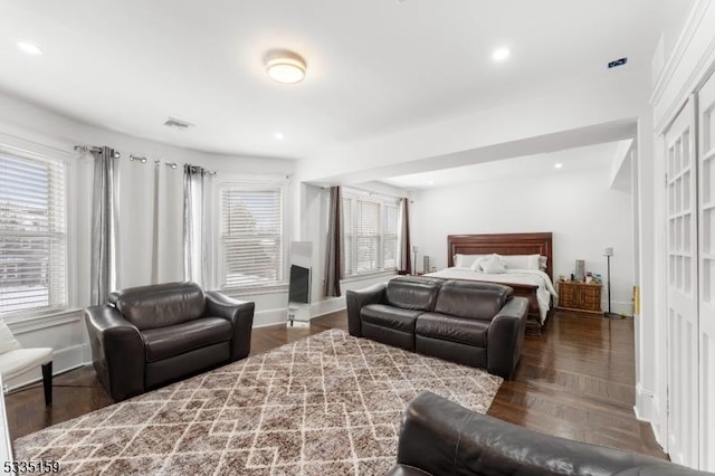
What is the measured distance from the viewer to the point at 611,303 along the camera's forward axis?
217 inches

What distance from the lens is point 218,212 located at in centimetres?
464

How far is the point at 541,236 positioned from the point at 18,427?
7.52 metres

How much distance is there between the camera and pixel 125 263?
376cm

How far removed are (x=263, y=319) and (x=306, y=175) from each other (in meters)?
2.36

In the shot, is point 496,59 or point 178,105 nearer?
point 496,59

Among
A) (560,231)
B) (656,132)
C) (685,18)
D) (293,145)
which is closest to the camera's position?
(685,18)

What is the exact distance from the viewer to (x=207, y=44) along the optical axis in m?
2.06

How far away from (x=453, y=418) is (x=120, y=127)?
14.3 feet

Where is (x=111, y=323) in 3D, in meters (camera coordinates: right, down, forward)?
(-2.16, 0.75, 2.68)

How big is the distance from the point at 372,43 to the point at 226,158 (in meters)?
3.37

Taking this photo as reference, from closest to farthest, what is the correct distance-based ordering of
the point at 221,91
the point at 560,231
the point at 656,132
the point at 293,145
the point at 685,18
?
the point at 685,18 → the point at 656,132 → the point at 221,91 → the point at 293,145 → the point at 560,231

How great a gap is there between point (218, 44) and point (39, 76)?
1.66 meters

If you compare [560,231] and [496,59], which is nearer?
[496,59]

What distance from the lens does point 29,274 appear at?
3.02m

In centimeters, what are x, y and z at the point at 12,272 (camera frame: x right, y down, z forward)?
(-328, 32, 291)

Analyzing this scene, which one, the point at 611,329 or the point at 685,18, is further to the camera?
the point at 611,329

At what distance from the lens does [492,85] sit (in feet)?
8.52

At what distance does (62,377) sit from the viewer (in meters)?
3.08

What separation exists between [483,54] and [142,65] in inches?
99.1

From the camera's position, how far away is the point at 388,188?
7117mm

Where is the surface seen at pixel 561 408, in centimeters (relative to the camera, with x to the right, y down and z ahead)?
(165, 138, 248)

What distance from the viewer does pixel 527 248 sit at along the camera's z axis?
6.34 metres
